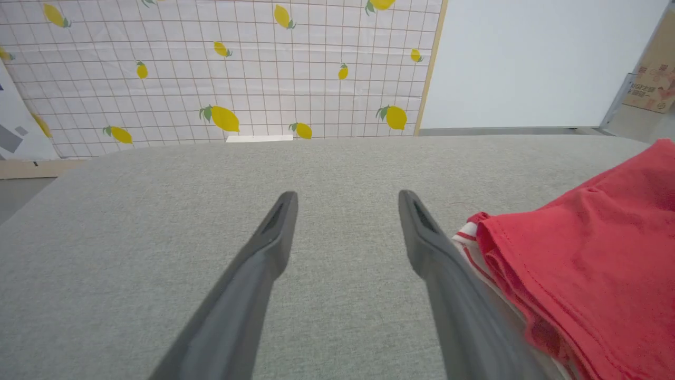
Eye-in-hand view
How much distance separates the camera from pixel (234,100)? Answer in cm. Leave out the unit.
81.9

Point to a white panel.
(527,62)

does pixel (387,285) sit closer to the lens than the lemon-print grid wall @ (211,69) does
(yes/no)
yes

